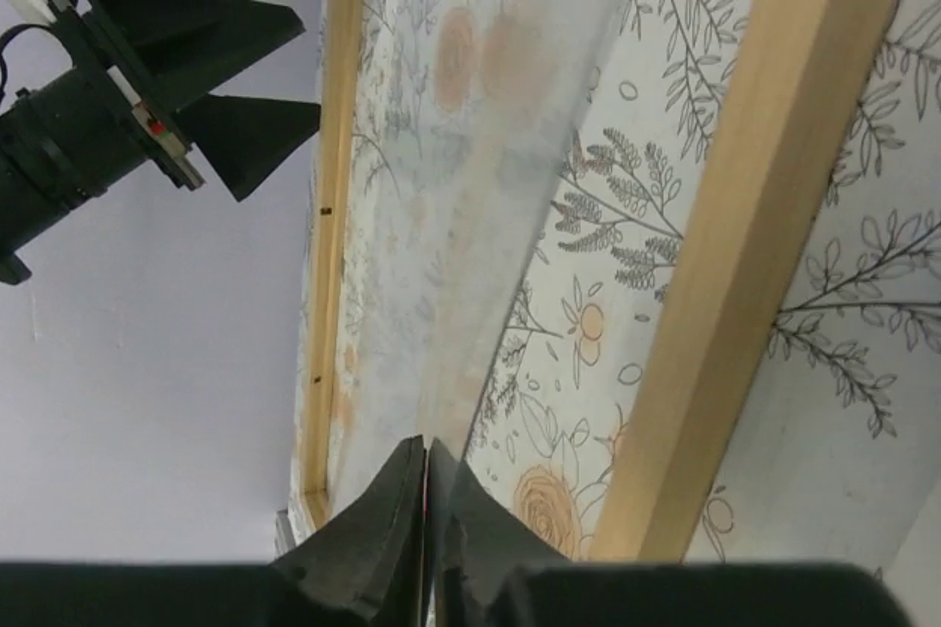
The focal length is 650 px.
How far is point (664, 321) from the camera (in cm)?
15.2
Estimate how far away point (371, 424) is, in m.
0.383
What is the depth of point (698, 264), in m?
0.140
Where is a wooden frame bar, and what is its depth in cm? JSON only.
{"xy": [812, 38], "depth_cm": 11.1}
